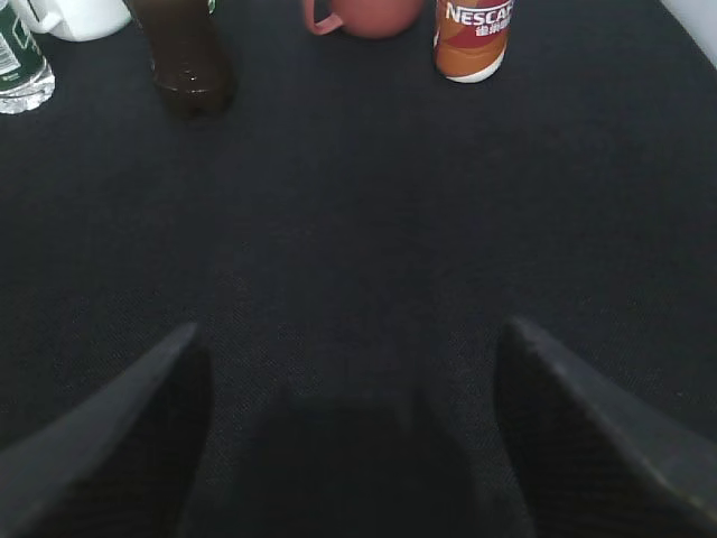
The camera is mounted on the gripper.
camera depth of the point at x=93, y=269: 12.1 inches
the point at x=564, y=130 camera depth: 13.9 inches
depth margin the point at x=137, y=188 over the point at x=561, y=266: 1.9 inches
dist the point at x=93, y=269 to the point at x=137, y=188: 2.4 inches
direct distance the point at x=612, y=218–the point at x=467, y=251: 3.3 inches
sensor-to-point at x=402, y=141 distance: 14.0 inches
